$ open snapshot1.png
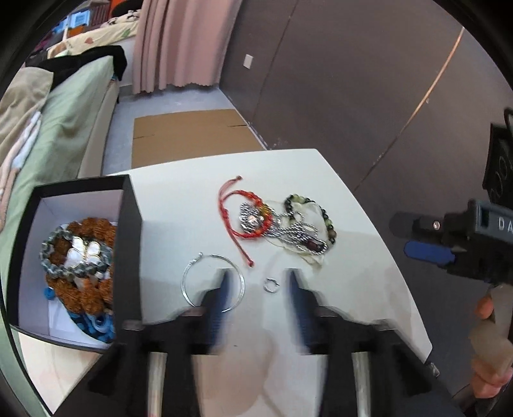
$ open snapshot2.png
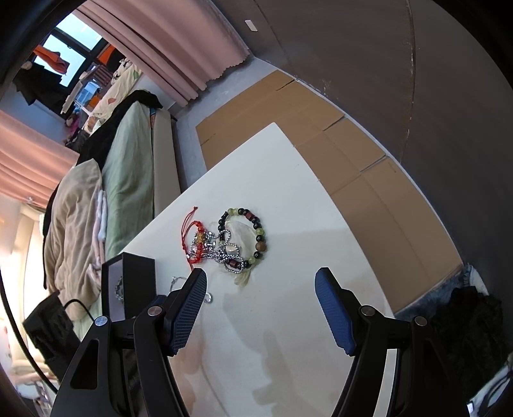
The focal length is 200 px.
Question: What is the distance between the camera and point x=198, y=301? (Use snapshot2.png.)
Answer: 9.5 cm.

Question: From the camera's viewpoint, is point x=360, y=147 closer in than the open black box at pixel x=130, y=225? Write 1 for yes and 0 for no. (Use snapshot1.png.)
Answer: 0

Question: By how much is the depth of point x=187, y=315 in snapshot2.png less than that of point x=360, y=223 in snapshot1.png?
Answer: 15.1 cm.

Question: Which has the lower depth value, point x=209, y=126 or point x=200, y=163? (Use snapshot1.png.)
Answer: Point x=200, y=163.

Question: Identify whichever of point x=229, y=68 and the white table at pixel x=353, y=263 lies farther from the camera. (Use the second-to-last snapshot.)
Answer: Point x=229, y=68.

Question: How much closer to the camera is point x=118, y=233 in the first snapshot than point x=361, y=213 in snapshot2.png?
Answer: 45.8 cm.

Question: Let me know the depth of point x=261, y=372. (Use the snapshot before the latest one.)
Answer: 11.9 cm.

